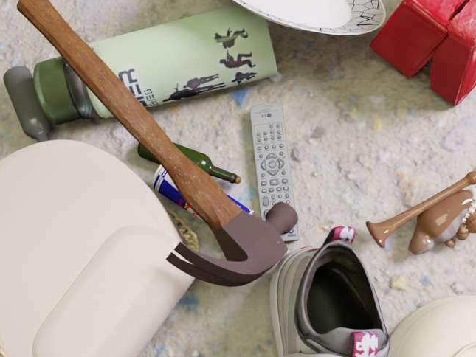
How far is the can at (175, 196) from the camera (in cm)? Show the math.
Opposite edges: (154, 172), (251, 213)
Physical size across the line of sight ~ 9.6 cm
Apparent size = sqrt((251 - 154)**2 + (213 - 172)**2) = 105 px
Focal length ~ 680 px
Depth = focal length * physical size / apparent size = 680 * 9.6 / 105 = 62.2 cm
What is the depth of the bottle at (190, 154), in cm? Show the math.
Opposite edges: (137, 148), (239, 176)
Physical size across the line of sight ~ 10.1 cm
Apparent size = sqrt((239 - 137)**2 + (176 - 148)**2) = 106 px
Depth = focal length * physical size / apparent size = 680 * 10.1 / 106 = 64.8 cm
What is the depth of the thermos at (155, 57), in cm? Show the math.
Opposite edges: (36, 96), (271, 37)
Physical size across the line of sight ~ 23.4 cm
Apparent size = sqrt((271 - 36)**2 + (96 - 37)**2) = 242 px
Depth = focal length * physical size / apparent size = 680 * 23.4 / 242 = 65.8 cm
